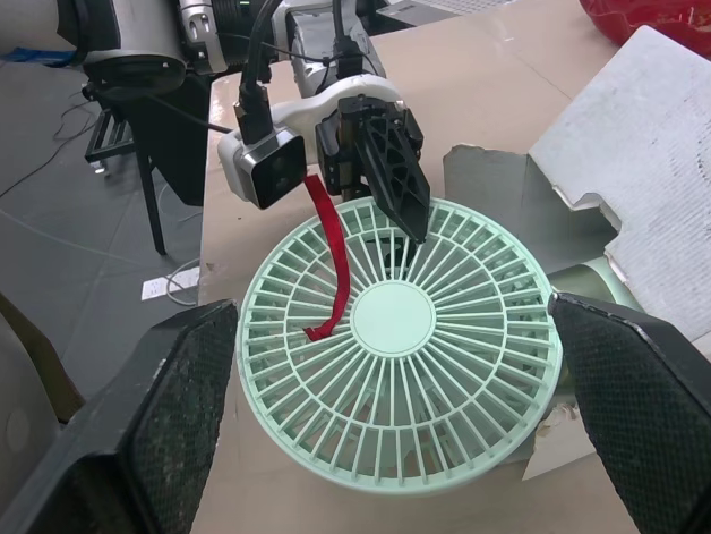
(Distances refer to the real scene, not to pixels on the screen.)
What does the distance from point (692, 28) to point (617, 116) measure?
31.2cm

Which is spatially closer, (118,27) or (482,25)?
(118,27)

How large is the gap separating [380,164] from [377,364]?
0.103 m

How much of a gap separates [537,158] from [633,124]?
2.01 inches

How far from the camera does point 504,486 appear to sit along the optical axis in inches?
8.38

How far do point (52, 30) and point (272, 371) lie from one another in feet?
0.787

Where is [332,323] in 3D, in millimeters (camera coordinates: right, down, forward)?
(-10, 24, 193)

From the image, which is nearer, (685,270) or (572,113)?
(685,270)

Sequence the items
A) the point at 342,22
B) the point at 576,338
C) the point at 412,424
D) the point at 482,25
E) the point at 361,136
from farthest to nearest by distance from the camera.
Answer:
the point at 482,25 → the point at 342,22 → the point at 361,136 → the point at 412,424 → the point at 576,338

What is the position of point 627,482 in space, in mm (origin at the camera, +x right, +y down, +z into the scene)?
(45, 36, 72)

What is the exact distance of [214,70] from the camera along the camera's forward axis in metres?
0.326

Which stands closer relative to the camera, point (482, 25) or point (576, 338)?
point (576, 338)

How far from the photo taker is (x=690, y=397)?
5.9 centimetres

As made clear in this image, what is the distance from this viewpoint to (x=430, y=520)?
8.24 inches

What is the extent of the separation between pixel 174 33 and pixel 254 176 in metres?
0.129

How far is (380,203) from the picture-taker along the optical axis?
0.227 metres

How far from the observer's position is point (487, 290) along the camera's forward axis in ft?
0.633

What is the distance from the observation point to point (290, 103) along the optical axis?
26.8cm

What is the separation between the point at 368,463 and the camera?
167mm

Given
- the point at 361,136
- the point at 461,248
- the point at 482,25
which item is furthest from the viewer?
the point at 482,25

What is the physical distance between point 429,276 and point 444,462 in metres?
0.077

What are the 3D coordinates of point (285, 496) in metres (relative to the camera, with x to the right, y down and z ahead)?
(-0.037, 0.121, 0.232)

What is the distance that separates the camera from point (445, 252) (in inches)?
8.09
